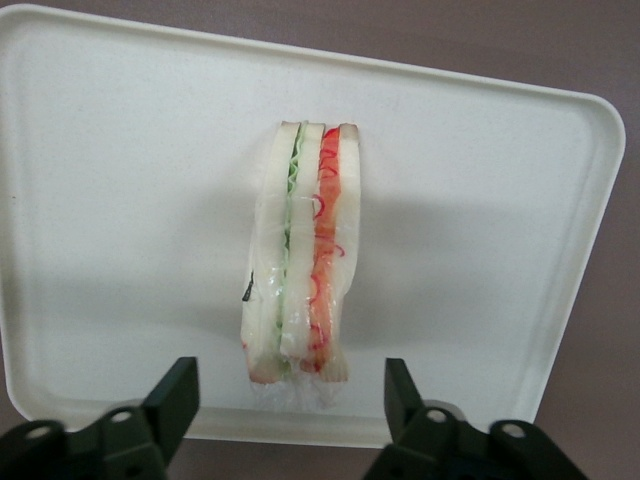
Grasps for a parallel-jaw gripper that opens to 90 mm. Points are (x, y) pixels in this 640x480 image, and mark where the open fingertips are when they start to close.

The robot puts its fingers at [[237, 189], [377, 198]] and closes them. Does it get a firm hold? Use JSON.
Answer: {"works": true}

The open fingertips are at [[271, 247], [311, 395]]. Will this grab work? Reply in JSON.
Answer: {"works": false, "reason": "slips"}

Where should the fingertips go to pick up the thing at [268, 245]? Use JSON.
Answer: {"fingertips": [[234, 242], [375, 254]]}

